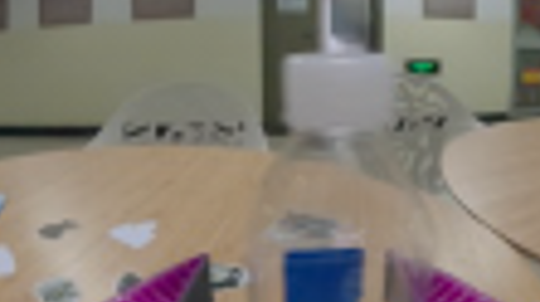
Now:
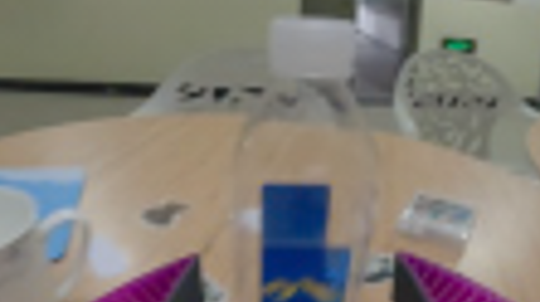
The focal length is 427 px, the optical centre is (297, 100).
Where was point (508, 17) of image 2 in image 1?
[471, 33]
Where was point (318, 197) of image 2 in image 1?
moved
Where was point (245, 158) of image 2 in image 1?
moved
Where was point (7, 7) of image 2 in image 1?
out of view
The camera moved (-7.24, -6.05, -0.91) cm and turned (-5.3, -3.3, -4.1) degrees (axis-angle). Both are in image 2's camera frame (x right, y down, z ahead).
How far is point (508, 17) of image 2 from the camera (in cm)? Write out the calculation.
Match in image 1: (471, 33)
Lens distortion: too large to triangulate
Depth by eye ≈ 408.8 cm
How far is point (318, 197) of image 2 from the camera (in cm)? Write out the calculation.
Match in image 1: it moved, so can't triangulate
Depth by eye ≈ 18.4 cm
